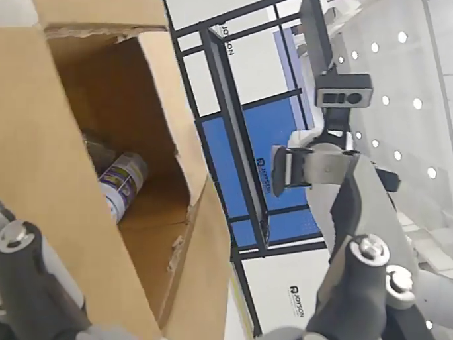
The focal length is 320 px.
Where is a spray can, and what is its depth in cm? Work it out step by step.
Location: (121, 182)
Endpoints: (103, 173), (136, 194)
Apparent size = √((136 − 103)² + (194 − 173)²) = 39 px
Physical size ≈ 5.4 cm
Distance = focal length × physical size / apparent size = 320 × 5.4 / 39 = 44.3 cm
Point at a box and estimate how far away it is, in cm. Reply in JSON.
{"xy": [9, 118], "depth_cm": 15.8}
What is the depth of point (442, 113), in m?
4.91
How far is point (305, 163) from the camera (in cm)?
40.0
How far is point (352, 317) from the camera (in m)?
0.07
